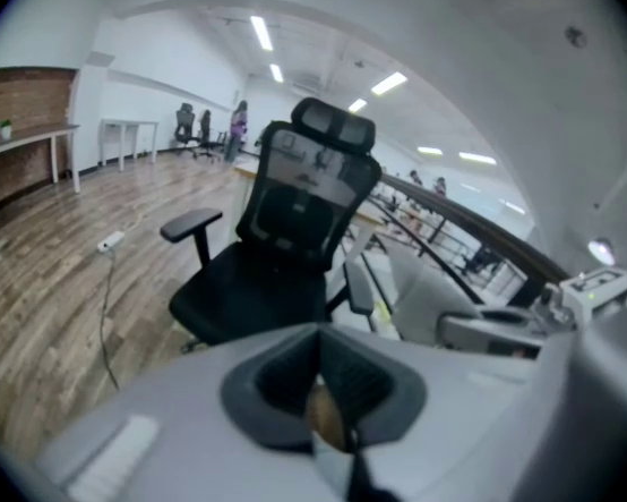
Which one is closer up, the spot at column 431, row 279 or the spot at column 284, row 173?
The spot at column 431, row 279.
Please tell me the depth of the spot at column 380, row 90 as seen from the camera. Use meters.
About 2.63 m.
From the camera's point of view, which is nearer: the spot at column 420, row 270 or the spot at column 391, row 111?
The spot at column 420, row 270.
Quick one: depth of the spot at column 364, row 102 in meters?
About 3.84 m.
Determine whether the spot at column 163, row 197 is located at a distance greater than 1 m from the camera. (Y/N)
Y.
